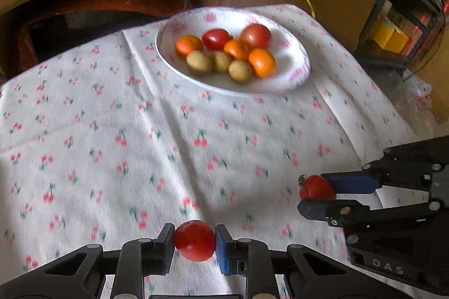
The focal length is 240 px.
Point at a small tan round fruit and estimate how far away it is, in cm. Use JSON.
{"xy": [239, 70], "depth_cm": 22.4}
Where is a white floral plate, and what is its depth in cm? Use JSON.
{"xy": [292, 59], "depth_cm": 24.9}
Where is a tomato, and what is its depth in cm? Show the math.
Pixel: (194, 238)
Endpoints: (194, 220), (194, 261)
Size in the image = 261 − 220 = 41 px
True size ≈ 2.5 cm
Depth = focal length × true size / size in the image = 240 × 2.5 / 41 = 14.6 cm
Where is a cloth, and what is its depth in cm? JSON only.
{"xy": [98, 145], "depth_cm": 20.6}
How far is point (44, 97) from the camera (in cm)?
22.9
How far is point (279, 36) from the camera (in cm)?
26.0
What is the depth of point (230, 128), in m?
0.223
